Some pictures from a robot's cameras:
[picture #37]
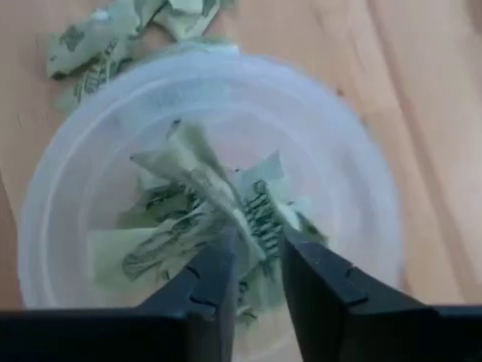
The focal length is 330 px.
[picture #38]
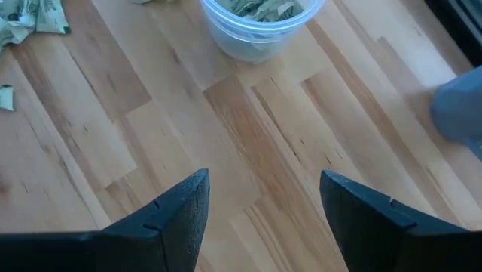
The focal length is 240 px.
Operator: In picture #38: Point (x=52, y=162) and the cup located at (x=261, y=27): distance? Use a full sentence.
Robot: As the crow flies, point (x=52, y=162) to the cup located at (x=261, y=27) is 218mm.
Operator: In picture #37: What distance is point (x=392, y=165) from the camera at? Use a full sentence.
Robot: The distance from the camera to point (x=392, y=165) is 193mm.
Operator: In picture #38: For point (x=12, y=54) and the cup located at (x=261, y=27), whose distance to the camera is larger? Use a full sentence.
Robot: Comparing how far point (x=12, y=54) and the cup located at (x=261, y=27) are from the camera, the farther is point (x=12, y=54).
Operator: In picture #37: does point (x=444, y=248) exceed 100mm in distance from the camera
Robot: Yes
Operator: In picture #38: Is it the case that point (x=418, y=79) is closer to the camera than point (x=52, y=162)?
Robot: No
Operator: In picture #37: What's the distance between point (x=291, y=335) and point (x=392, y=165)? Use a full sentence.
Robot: Between point (x=291, y=335) and point (x=392, y=165), the distance is 113mm.
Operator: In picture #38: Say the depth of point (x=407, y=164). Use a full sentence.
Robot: Measured from the camera, point (x=407, y=164) is 252mm away.
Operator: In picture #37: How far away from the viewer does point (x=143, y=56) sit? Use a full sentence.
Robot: Relative to the camera, point (x=143, y=56) sits at a depth of 174mm.
